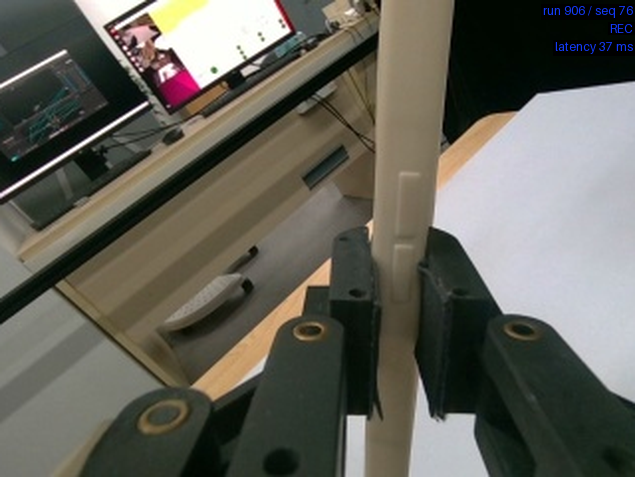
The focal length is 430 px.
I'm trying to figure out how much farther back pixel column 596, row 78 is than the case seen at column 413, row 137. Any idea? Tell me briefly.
1.15 meters.
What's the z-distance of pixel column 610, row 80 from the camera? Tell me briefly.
About 1.19 meters.
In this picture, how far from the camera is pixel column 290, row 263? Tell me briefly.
About 1.97 meters from the camera.
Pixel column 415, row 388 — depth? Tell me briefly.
About 0.10 meters.
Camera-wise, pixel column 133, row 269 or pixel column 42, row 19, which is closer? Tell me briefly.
It's pixel column 133, row 269.
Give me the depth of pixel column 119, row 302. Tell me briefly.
About 1.35 meters from the camera.
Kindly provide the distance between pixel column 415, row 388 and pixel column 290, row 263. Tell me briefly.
That's roughly 1.87 meters.
